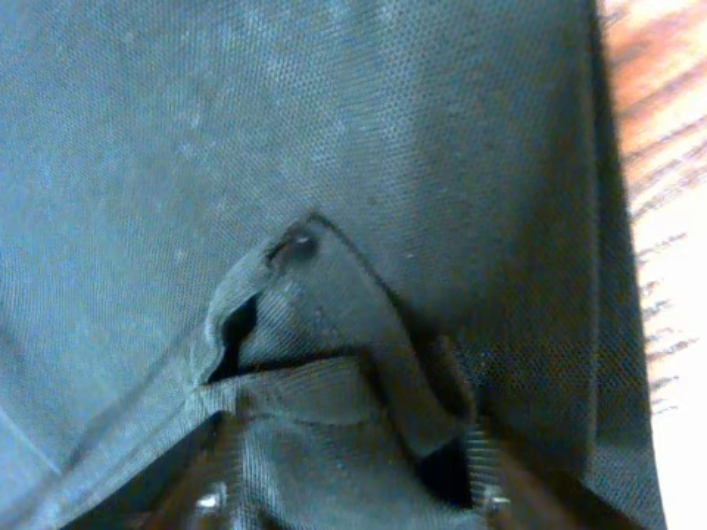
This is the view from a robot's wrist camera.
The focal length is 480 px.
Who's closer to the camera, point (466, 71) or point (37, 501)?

point (466, 71)

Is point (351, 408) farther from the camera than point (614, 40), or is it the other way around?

point (351, 408)

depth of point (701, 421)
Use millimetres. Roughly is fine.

84

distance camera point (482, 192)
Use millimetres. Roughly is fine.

78

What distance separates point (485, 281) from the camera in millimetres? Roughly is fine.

84

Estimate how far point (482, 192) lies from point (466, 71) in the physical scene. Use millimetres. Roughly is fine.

19

